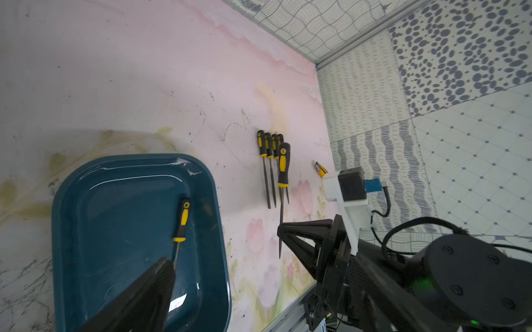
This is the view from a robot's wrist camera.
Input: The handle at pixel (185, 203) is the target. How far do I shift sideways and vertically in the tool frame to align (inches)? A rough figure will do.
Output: left by 5 in, down by 4 in
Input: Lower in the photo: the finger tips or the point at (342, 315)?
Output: the point at (342, 315)
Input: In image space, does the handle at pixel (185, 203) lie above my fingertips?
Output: yes
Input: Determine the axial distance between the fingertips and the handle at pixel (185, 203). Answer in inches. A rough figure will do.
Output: 7 in
